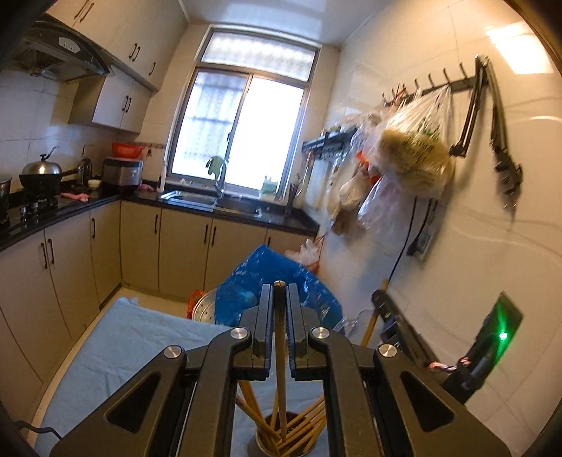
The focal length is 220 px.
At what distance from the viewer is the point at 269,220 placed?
58.53 inches

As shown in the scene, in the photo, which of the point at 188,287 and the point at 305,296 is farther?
the point at 188,287

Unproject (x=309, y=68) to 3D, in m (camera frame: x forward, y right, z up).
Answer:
(1.714, 0.299, 1.690)

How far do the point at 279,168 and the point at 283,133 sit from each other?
338 millimetres

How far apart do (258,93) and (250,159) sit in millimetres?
668

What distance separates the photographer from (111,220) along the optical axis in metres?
1.14

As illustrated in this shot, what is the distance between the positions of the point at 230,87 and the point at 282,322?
2.21m

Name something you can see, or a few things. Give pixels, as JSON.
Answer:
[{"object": "round metal holder", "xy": [260, 446]}]

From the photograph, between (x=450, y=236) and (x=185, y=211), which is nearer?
(x=450, y=236)

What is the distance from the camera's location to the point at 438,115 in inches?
16.10

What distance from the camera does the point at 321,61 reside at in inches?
62.97

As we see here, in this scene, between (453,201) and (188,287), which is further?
(188,287)

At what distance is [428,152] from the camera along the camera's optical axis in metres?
0.42

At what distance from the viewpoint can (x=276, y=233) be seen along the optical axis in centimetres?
145.3

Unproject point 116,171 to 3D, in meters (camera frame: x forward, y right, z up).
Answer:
(1.124, -1.120, 0.434)

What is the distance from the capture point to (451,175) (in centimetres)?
43.6

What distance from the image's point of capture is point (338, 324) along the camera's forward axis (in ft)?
1.52

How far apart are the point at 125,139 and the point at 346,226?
80.65 inches
